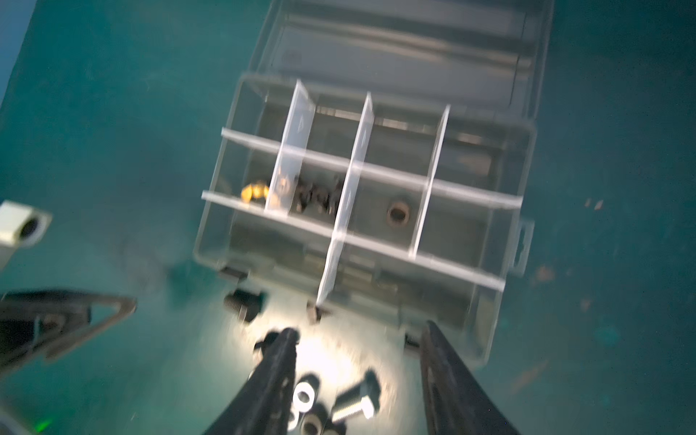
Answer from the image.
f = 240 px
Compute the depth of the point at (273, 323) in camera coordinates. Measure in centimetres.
The point at (273, 323) sits about 28.7 cm away.
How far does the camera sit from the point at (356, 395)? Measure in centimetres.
I'd say 26.1 cm.
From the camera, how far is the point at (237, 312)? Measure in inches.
I'd say 11.0 in.
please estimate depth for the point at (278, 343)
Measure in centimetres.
The camera is 8.3 cm from the point at (278, 343).
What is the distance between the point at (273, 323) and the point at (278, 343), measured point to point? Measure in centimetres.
That's roughly 22.8 cm.
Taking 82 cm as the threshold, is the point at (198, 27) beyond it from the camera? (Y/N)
N
